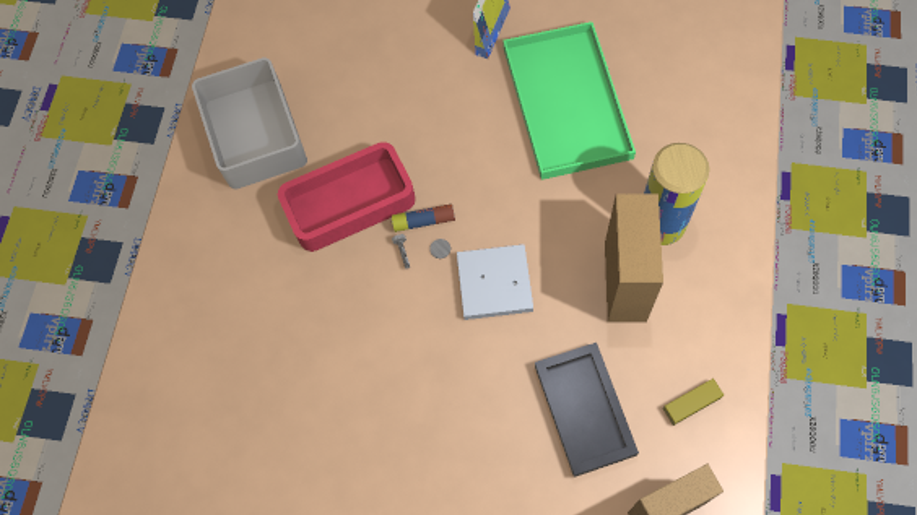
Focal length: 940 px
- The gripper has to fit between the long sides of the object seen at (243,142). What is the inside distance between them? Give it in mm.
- 82 mm.
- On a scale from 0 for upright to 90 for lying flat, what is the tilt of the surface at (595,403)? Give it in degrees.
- 90°.
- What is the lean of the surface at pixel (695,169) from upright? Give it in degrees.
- 89°.
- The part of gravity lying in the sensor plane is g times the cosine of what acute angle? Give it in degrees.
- 68°.
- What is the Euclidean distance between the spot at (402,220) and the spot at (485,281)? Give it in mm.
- 110 mm.
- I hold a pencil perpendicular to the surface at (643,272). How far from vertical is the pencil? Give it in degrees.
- 0°.
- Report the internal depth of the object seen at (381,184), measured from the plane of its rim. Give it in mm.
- 25 mm.
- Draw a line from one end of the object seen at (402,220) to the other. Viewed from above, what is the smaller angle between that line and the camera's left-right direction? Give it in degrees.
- 11°.
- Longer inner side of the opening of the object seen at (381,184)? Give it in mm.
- 117 mm.
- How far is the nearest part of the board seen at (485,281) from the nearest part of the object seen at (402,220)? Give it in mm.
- 38 mm.
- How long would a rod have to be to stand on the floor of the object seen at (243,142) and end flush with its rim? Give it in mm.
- 41 mm.
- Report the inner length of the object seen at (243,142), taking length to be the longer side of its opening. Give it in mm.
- 112 mm.
